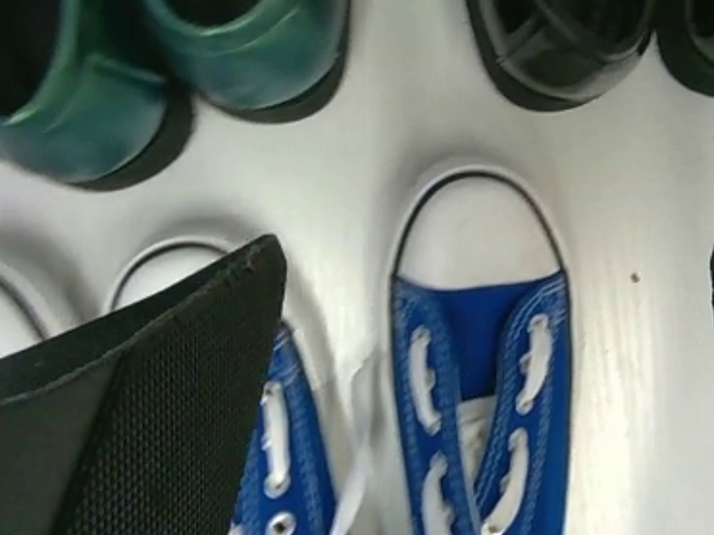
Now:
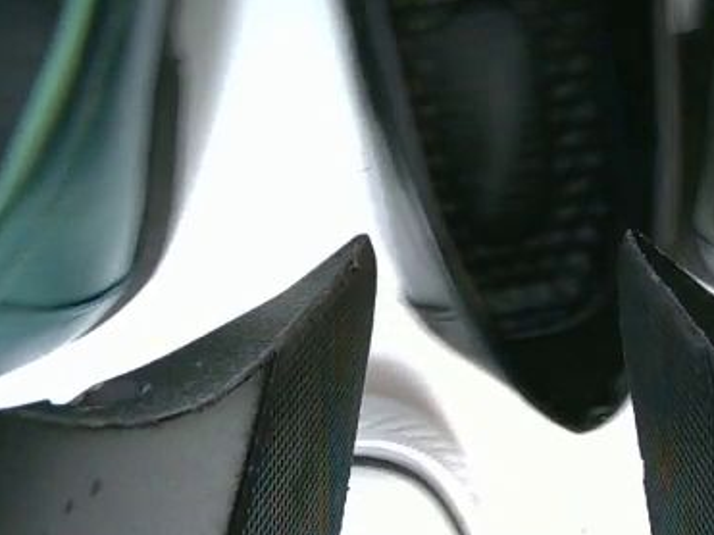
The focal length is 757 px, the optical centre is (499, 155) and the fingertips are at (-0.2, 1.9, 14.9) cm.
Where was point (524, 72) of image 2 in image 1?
out of view
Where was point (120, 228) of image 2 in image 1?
[332, 32]
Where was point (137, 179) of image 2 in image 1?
[343, 4]
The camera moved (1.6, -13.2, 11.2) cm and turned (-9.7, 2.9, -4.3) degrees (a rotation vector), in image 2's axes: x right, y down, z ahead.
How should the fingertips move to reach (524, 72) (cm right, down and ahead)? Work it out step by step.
In image 1: out of view, so can't triangulate
Depth by eye: about 21.7 cm
Right of the camera = (x - centre x) * depth / focal length = (524 - 499) * 21.7 / 757 = 0.7 cm
Down from the camera = (y - centre y) * depth / focal length = (72 - 155) * 21.7 / 757 = -2.4 cm
From the fingertips = (right, down, depth) - fingertips = (0.7, -2.4, 21.7) - (-0.2, 1.9, 14.9) = (0.9, -4.3, 6.8) cm
If I closed now, would that point be between the fingertips? no
